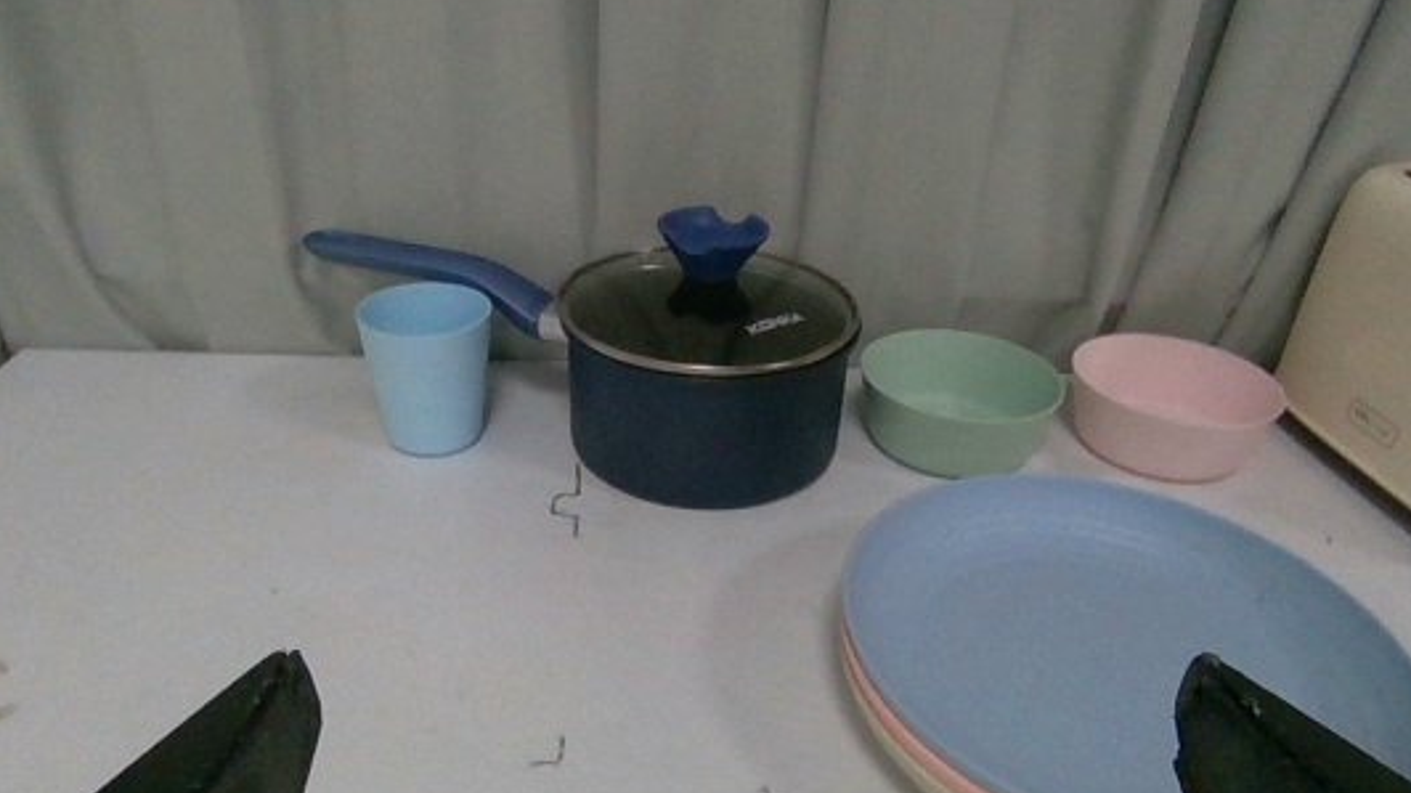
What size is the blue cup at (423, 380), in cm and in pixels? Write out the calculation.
True size ~ 10.4 cm
Edge pixels: (423, 282), (423, 454)
Apparent size = 454 - 282 = 172 px
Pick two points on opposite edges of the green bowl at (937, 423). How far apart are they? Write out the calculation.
True size ~ 11.3 cm
Edge pixels: (863, 403), (1059, 403)
Apparent size = 1059 - 863 = 196 px
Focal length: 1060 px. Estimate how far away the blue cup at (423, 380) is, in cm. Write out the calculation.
Distance = focal length * true size / apparent size = 1060 * 10.4 / 172 = 64.1 cm
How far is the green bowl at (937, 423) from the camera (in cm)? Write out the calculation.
Distance = focal length * true size / apparent size = 1060 * 11.3 / 196 = 61.1 cm
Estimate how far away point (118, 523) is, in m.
0.563
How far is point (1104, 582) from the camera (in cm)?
51.0
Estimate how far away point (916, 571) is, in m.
0.493
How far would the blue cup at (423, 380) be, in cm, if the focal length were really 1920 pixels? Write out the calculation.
Distance = focal length * true size / apparent size = 1920 * 10.4 / 172 = 116.1 cm
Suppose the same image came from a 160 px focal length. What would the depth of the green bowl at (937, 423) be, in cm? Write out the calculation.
Distance = focal length * true size / apparent size = 160 * 11.3 / 196 = 9.2 cm
